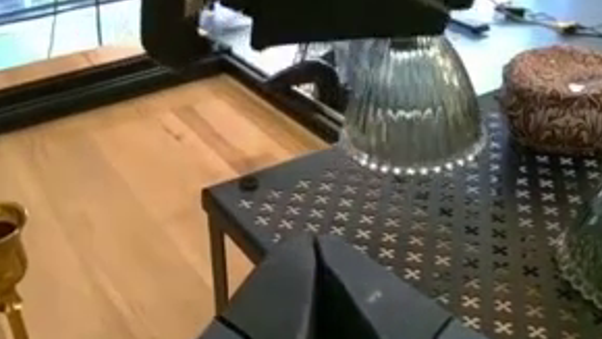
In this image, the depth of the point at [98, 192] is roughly 57.8 cm.
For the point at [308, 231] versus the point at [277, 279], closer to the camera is the point at [277, 279].
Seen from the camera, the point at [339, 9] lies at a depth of 27.5 cm.
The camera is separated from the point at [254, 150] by 63.2 cm.
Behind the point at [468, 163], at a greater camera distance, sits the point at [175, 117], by 35.4 cm.
